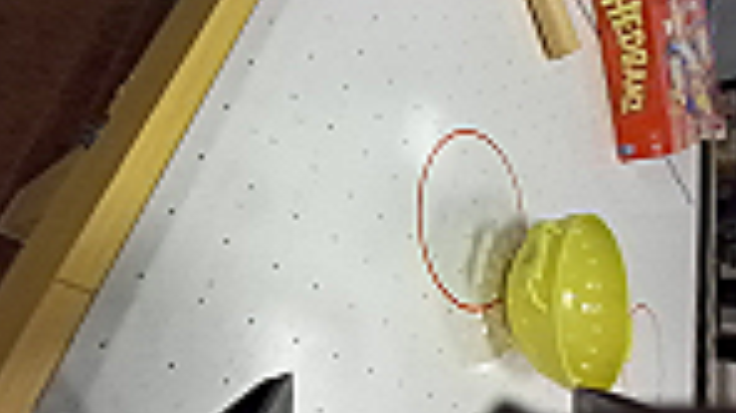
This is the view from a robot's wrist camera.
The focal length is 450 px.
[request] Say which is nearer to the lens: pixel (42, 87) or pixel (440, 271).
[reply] pixel (440, 271)
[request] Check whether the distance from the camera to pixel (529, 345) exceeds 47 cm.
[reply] No
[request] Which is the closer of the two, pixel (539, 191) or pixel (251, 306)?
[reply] pixel (251, 306)
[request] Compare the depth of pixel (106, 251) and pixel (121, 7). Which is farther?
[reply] pixel (121, 7)
